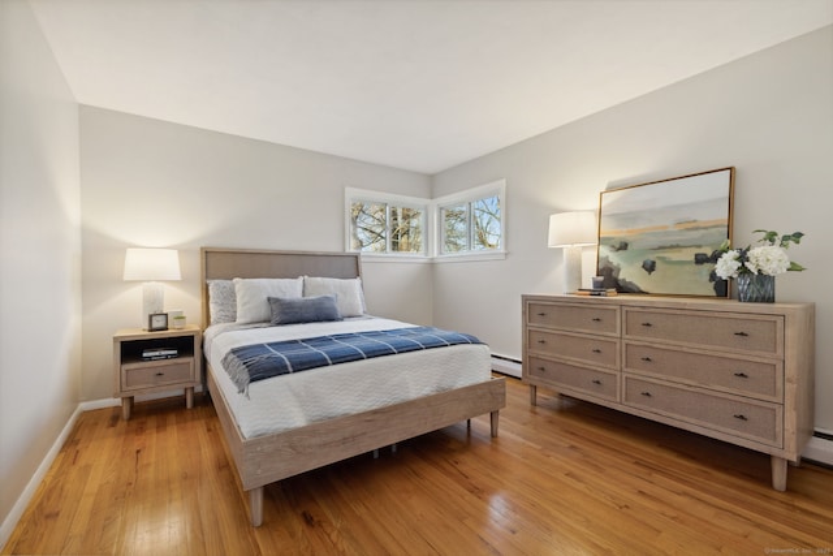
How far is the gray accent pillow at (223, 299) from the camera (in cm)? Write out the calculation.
Edge pixels: (220, 279), (223, 323)
Real size: about 38.8 cm
Apparent size = sqrt((223 - 220)^2 + (323 - 279)^2) = 44 px
Focal length: about 370 px
Distance = focal length * real size / apparent size = 370 * 38.8 / 44 = 326.3 cm
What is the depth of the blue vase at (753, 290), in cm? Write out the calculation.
Edge pixels: (736, 288), (775, 288)
Real size: about 21.6 cm
Apparent size = 775 - 736 = 39 px
Distance = focal length * real size / apparent size = 370 * 21.6 / 39 = 204.9 cm
